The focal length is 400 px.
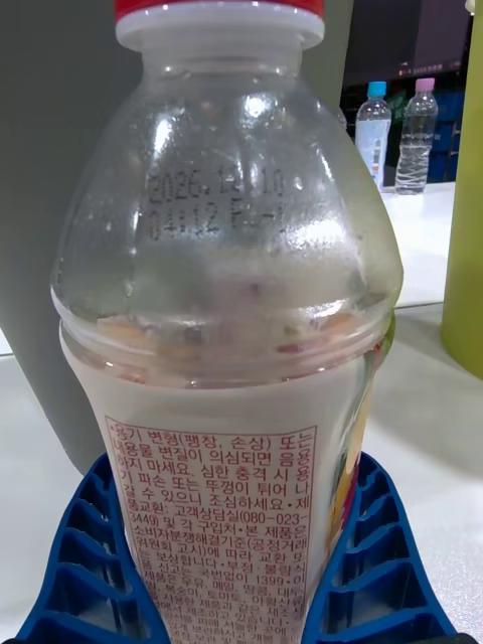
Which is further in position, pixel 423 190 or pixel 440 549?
pixel 423 190

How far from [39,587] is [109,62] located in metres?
0.199

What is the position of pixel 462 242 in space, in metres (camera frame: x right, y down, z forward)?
(0.151, -0.056, 0.266)

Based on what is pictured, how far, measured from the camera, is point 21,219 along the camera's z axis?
127mm

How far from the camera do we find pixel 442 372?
0.929ft

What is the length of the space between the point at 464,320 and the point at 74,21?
11.02 inches

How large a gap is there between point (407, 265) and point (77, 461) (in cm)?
38.9

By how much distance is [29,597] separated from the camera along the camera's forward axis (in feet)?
0.538

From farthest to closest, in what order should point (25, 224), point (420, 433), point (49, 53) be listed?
point (420, 433), point (25, 224), point (49, 53)

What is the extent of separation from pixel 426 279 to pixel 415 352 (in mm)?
137

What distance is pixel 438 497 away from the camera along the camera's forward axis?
0.194 metres

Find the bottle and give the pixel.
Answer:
(226, 301)

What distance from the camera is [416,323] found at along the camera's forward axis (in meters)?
0.344

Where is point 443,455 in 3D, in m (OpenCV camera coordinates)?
(0.112, 0.073, 0.217)

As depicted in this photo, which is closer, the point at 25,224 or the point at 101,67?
the point at 101,67

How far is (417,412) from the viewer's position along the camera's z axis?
0.817 feet

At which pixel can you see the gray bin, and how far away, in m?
(39, 151), 0.114 m

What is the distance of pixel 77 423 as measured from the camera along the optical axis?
0.609 ft

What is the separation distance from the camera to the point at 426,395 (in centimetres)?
26.2
